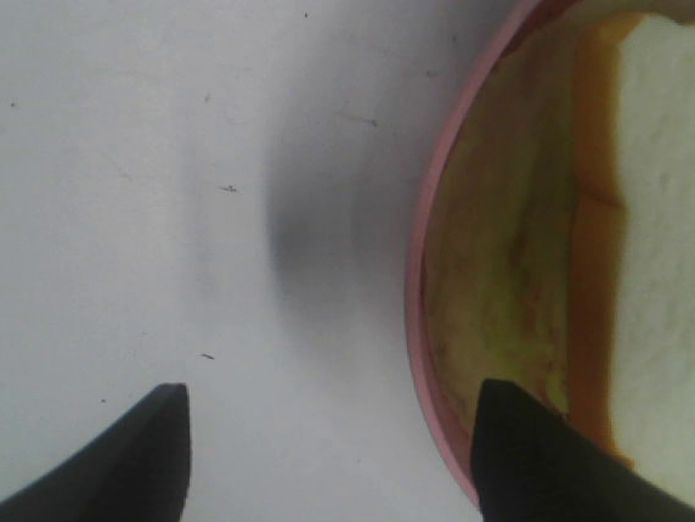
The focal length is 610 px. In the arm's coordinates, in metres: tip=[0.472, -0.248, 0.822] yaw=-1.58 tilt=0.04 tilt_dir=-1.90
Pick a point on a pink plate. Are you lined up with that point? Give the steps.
Pink plate: at (427, 245)
Where the gripper would land: (320, 290)
Gap right in the image: about 0.029 m
Gap up in the image: about 0.019 m
Image right, in the arm's axes = (cos(yaw), sin(yaw)) = (cos(-1.58), sin(-1.58)) = (-0.009, -1.000)
Image up, in the arm's axes = (-sin(yaw), cos(yaw)) = (1.000, -0.009)
Move = gap right * image right + gap up * image up = 0.029 * (-0.009, -1.000) + 0.019 * (1.000, -0.009) = (0.019, -0.029) m
New position = tip + move = (0.472, -0.248) + (0.019, -0.029) = (0.491, -0.277) m
Distance to move = sqrt(0.019^2 + (-0.029)^2) = 0.035 m
Lined up (within 0.02 m)? 0.035 >= 0.02, so no
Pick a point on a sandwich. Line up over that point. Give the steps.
Sandwich: at (673, 219)
Where the gripper would land: (320, 290)
Gap right in the image: about 0.071 m
Gap up in the image: about 0.038 m
Image right, in the arm's axes = (cos(yaw), sin(yaw)) = (cos(-1.58), sin(-1.58)) = (-0.009, -1.000)
Image up, in the arm's axes = (-sin(yaw), cos(yaw)) = (1.000, -0.009)
Move = gap right * image right + gap up * image up = 0.071 * (-0.009, -1.000) + 0.038 * (1.000, -0.009) = (0.037, -0.071) m
New position = tip + move = (0.472, -0.248) + (0.037, -0.071) = (0.509, -0.319) m
Distance to move = sqrt(0.037^2 + (-0.071)^2) = 0.080 m
Lined up before the move (within 0.02 m)? 0.080 >= 0.02, so no
